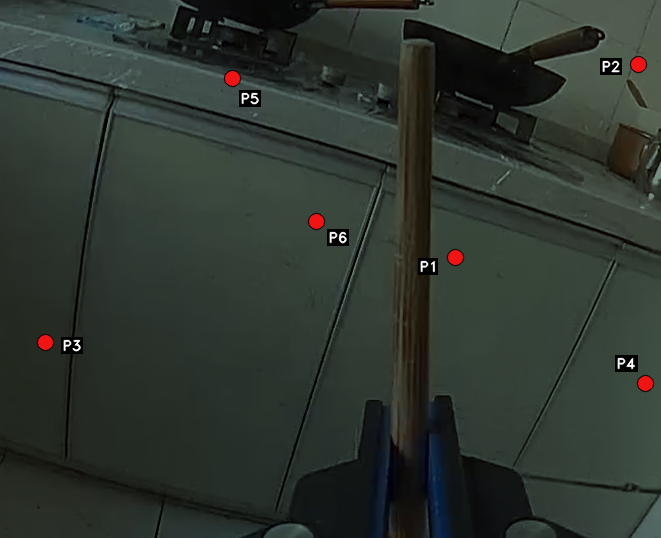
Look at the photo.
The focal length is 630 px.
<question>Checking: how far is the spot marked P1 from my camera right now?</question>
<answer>It's roughly 929 mm from the lens.</answer>
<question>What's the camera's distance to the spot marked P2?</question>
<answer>About 1368 mm from the camera.</answer>
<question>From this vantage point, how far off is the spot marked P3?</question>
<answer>Estimated at 969 mm.</answer>
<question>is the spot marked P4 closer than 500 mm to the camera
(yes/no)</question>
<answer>no</answer>
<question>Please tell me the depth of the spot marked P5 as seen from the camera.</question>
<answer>I'd estimate 811 mm.</answer>
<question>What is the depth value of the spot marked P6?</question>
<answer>Maybe 901 mm.</answer>
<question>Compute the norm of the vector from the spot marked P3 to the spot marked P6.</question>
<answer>499 mm</answer>
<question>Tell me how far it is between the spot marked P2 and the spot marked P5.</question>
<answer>Approximately 1078 mm.</answer>
